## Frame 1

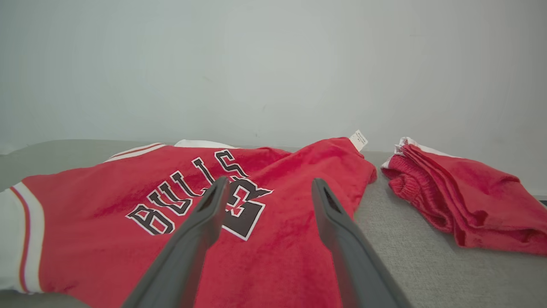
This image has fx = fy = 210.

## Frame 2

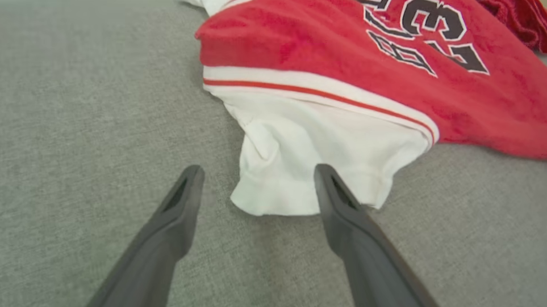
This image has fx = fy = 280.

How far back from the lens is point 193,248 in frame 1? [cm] 6.9
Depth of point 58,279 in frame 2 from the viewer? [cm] 10.1
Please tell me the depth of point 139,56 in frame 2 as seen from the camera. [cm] 18.1
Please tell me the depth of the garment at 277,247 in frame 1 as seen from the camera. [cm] 19.0
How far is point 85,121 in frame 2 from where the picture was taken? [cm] 14.1
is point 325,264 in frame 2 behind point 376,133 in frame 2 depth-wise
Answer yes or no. no
